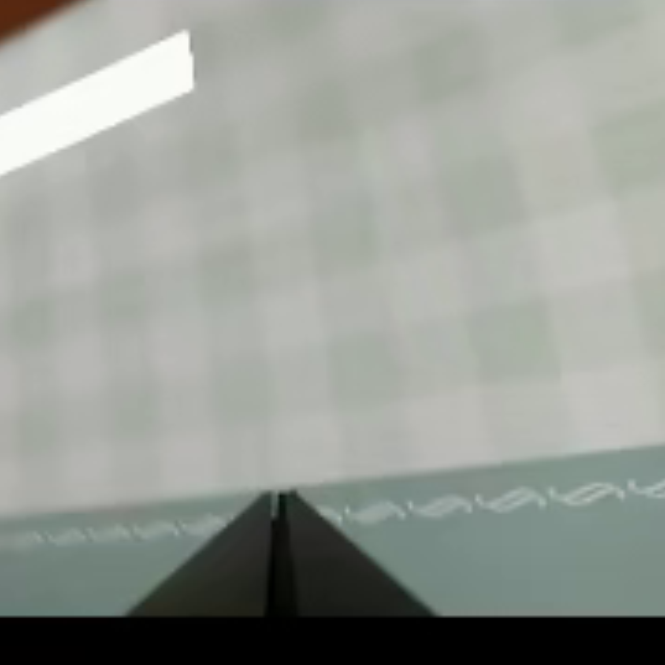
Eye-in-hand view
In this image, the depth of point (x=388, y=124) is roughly 18.4 inches.
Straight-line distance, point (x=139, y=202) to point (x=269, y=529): 15.7 inches.
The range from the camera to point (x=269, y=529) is 6.7 inches.
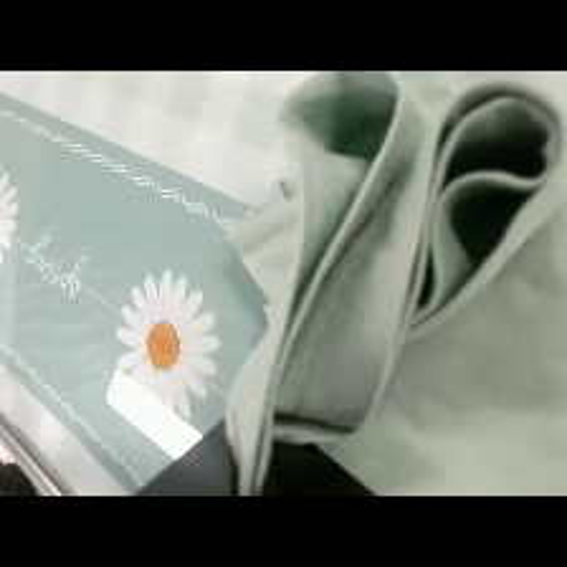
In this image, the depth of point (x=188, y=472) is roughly 5.6 inches.
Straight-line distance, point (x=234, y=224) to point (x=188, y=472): 11.7 inches.
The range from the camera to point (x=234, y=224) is 16.6 inches.
